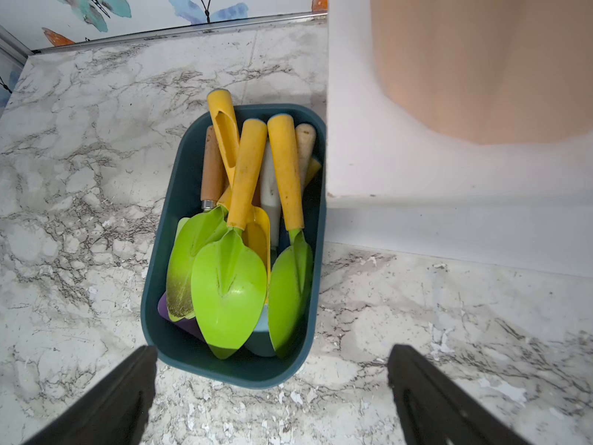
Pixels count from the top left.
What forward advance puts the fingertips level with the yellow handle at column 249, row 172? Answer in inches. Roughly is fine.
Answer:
Around 6 inches forward.
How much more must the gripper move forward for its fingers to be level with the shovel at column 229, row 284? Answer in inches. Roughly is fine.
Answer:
Approximately 4 inches.
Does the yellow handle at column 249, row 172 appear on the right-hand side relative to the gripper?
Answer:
no
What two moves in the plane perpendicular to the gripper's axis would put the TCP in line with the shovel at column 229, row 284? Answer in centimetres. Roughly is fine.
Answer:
Shift 3 centimetres left and 5 centimetres down.
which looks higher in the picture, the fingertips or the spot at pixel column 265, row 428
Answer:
In the picture, the fingertips appear higher than the spot at pixel column 265, row 428.
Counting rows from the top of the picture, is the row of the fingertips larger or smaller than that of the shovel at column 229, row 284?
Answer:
The row number is larger for the fingertips.
